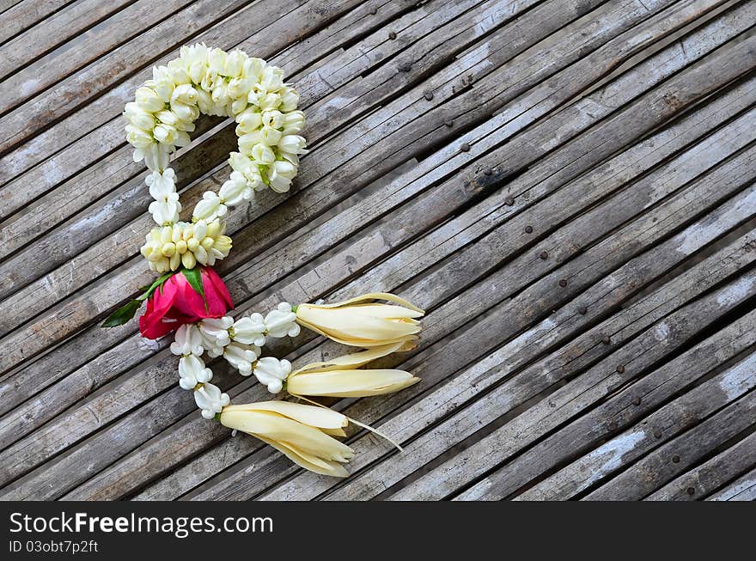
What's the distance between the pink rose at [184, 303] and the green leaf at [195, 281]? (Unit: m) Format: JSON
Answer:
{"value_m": 0.01}
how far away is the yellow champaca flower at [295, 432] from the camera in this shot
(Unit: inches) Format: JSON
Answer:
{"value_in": 19}
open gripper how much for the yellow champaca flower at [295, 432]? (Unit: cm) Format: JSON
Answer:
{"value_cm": 2}
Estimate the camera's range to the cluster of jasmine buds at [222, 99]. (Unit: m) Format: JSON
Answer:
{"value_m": 0.47}
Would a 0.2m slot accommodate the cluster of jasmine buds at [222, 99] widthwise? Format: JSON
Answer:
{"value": true}
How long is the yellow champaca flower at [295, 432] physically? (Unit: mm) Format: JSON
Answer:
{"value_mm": 57}
